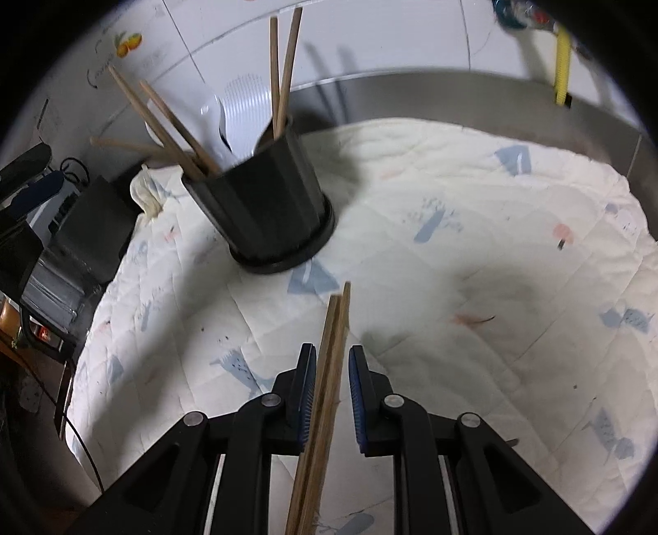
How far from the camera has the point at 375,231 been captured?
0.224 metres

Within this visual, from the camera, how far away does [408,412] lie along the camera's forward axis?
73 millimetres

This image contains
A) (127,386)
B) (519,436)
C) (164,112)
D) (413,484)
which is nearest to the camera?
(413,484)

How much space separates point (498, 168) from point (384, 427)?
277 millimetres

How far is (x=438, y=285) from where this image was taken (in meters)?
0.180

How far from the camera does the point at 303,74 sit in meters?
0.224

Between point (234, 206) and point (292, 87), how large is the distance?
188 mm

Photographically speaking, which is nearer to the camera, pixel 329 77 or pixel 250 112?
pixel 250 112

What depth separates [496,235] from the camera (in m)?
0.185

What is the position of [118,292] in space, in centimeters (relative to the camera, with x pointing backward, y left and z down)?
(-30.3, 34.5, 1.4)

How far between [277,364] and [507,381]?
0.544 feet

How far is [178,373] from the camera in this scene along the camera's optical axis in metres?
0.198

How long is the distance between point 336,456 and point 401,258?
6.20 inches

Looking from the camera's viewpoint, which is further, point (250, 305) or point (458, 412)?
point (250, 305)

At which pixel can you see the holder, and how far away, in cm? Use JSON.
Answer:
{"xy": [263, 205], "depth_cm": 17.3}

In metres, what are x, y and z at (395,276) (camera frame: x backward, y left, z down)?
(-0.194, -0.051, -0.006)

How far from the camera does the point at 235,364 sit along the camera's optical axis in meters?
0.189

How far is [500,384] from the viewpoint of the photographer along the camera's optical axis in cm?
12.9
